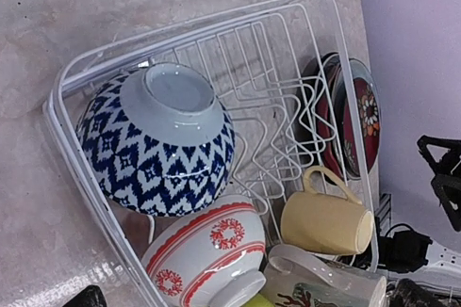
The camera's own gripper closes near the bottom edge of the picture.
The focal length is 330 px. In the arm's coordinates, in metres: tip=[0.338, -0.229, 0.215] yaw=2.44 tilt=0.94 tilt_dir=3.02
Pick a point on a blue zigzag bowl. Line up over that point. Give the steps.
Blue zigzag bowl: at (156, 135)
Spot straight below the gripper: (52, 209)
Error right in the picture ≈ 0.032 m
Error up in the picture ≈ 0.056 m
Picture right, in the arm's axes = (cos(yaw), sin(yaw)) = (cos(2.44), sin(2.44)) = (-0.764, 0.645)
Picture up, in the arm's axes = (-sin(yaw), cos(yaw)) = (-0.645, -0.764)
Move = error right * picture right + error up * picture up = 0.032 * (-0.764, 0.645) + 0.056 * (-0.645, -0.764) = (-0.061, -0.022) m
Goal = tip + move = (0.338, -0.229) + (-0.061, -0.022) = (0.277, -0.251) m
Distance to move = sqrt((-0.061)^2 + (-0.022)^2) = 0.065 m
Lined up already (within 0.02 m)? 0.065 >= 0.02, so no
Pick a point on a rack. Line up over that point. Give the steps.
Rack: at (253, 50)
Spot straight below the gripper: (52, 209)
Error right in the picture ≈ 0.246 m
Error up in the picture ≈ 0.166 m
Picture right, in the arm's axes = (cos(yaw), sin(yaw)) = (cos(2.44), sin(2.44)) = (-0.764, 0.645)
Picture up, in the arm's axes = (-sin(yaw), cos(yaw)) = (-0.645, -0.764)
Move = error right * picture right + error up * picture up = 0.246 * (-0.764, 0.645) + 0.166 * (-0.645, -0.764) = (-0.295, 0.032) m
Goal = tip + move = (0.338, -0.229) + (-0.295, 0.032) = (0.043, -0.197) m
Distance to move = sqrt((-0.295)^2 + 0.032^2) = 0.297 m
Lined up already (within 0.02 m)? 0.297 >= 0.02, so no
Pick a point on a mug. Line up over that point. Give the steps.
Mug: at (321, 223)
Spot straight below the gripper: (52, 209)
Error right in the picture ≈ 0.280 m
Error up in the picture ≈ -0.050 m
Picture right, in the arm's axes = (cos(yaw), sin(yaw)) = (cos(2.44), sin(2.44)) = (-0.764, 0.645)
Picture up, in the arm's axes = (-sin(yaw), cos(yaw)) = (-0.645, -0.764)
Move = error right * picture right + error up * picture up = 0.280 * (-0.764, 0.645) + (-0.050) * (-0.645, -0.764) = (-0.182, 0.219) m
Goal = tip + move = (0.338, -0.229) + (-0.182, 0.219) = (0.156, -0.010) m
Distance to move = sqrt((-0.182)^2 + 0.219^2) = 0.285 m
Lined up already (within 0.02 m)? 0.285 >= 0.02, so no
